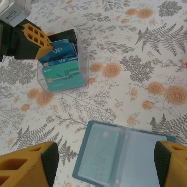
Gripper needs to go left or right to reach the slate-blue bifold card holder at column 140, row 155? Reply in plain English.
Aligning the TCP with the slate-blue bifold card holder at column 140, row 155 requires a shift to the right.
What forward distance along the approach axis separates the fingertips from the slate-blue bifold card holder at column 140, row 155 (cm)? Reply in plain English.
The approach-axis offset between the TCP and the slate-blue bifold card holder at column 140, row 155 is 10.9 cm.
